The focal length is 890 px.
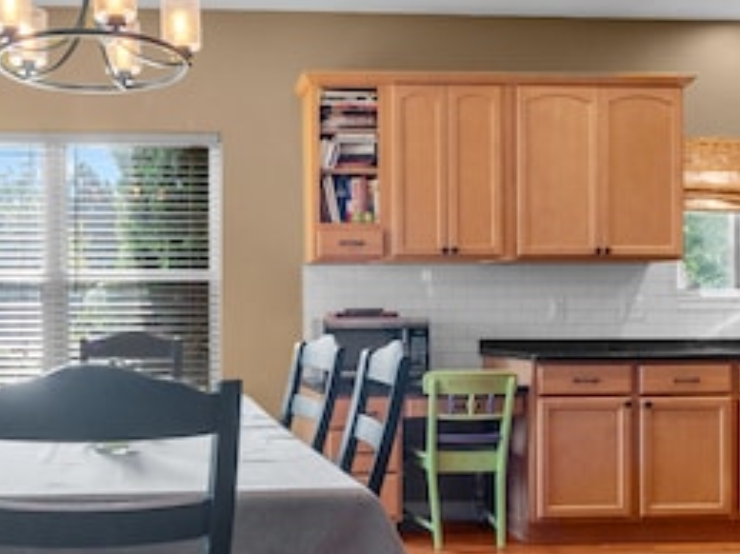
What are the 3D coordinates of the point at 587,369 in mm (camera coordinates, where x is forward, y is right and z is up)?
(4632, 1020, -461)

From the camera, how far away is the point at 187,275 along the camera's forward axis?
16.1ft

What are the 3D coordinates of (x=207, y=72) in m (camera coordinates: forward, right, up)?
(4.89, -0.91, 1.13)

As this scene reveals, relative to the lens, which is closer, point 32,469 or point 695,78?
point 32,469

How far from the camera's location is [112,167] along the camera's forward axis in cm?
480

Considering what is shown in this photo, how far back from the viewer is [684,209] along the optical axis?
5328mm

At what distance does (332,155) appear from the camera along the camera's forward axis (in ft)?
15.7

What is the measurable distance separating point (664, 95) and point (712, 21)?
80 cm

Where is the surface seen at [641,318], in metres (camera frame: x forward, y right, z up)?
(5.43, 1.48, -0.24)

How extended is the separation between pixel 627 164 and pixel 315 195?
1648 mm

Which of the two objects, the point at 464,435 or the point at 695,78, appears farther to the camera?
the point at 695,78

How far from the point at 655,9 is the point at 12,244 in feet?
12.4

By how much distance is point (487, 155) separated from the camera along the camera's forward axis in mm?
4893

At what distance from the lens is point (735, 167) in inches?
219

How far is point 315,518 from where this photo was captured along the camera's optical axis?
1577 millimetres

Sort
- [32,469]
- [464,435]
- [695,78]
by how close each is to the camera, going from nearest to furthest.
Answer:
[32,469], [464,435], [695,78]

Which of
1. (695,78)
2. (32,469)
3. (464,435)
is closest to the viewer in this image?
(32,469)

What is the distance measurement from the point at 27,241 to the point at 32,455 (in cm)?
306

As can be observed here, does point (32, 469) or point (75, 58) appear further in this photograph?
point (75, 58)

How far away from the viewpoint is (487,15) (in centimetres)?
533

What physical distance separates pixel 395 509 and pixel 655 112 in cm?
250

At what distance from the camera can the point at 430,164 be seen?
15.8 ft

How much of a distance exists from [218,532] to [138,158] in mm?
3786
